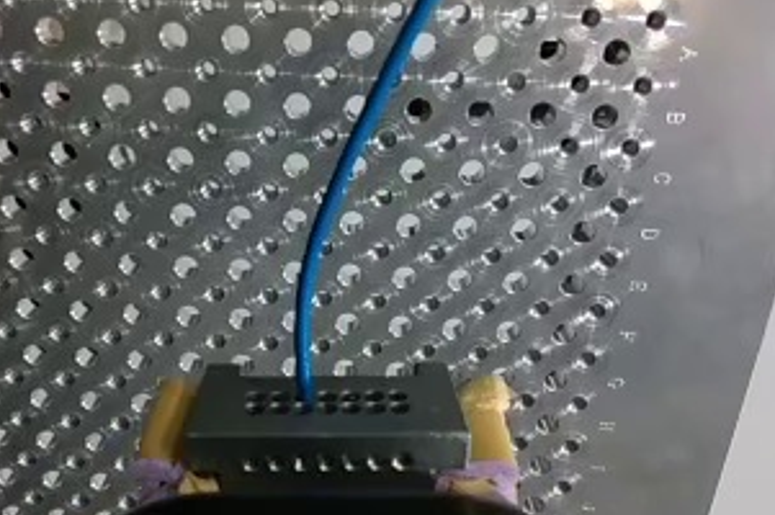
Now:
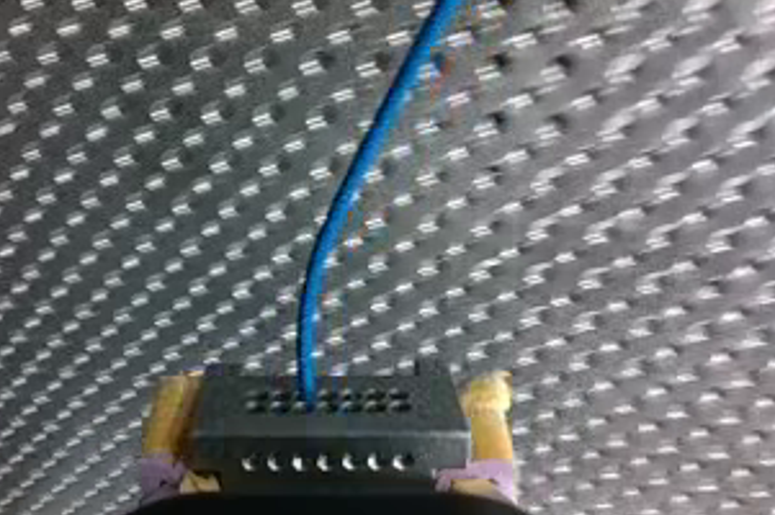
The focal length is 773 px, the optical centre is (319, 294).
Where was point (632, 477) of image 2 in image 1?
out of view
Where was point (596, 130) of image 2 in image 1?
out of view
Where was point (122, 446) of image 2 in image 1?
out of view
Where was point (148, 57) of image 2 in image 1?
out of view
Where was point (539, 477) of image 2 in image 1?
out of view
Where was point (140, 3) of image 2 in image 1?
out of view
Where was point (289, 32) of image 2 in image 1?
out of view
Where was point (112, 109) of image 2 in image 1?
out of view
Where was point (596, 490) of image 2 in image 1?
out of view
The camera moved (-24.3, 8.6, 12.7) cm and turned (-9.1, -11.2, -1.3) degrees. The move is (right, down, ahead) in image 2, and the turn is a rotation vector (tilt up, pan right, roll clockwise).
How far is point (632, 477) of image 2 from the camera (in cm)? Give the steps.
Same point in image 1: out of view, so can't triangulate
Estimated depth ≈ 34.1 cm
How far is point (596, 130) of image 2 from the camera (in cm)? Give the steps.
Same point in image 1: out of view, so can't triangulate
Estimated depth ≈ 25.9 cm
